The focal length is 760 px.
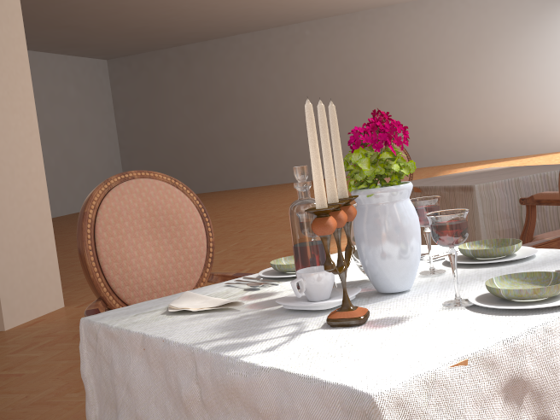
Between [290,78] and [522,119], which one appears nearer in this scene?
[522,119]

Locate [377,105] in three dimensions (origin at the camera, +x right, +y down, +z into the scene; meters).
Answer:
(2.41, -2.58, 18.62)

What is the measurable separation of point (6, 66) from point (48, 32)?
1143cm

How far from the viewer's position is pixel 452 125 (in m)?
18.1

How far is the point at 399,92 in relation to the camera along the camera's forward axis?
725 inches

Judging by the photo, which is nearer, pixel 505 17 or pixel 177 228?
pixel 177 228

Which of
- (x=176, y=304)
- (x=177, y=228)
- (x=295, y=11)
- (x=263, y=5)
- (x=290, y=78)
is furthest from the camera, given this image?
(x=290, y=78)

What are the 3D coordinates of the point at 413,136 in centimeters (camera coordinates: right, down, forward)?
(325, -180, 1844)

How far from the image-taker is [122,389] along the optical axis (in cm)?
127

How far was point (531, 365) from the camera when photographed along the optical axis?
0.93 m

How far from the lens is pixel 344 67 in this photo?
18.8 metres

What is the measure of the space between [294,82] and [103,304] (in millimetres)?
17666

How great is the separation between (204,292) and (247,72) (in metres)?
18.5

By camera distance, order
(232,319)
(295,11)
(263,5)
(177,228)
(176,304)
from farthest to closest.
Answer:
(295,11) > (263,5) > (177,228) > (176,304) > (232,319)

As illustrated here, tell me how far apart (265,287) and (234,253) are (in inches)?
226

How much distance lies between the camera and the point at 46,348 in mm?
4241

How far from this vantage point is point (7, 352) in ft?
14.0

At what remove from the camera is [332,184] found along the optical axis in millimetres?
1074

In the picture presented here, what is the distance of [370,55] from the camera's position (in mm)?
18531

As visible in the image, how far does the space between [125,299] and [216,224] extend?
864cm

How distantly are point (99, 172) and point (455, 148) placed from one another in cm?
920

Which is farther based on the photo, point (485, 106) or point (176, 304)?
point (485, 106)

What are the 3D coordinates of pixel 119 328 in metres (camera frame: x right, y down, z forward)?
(-0.27, 0.20, 1.27)
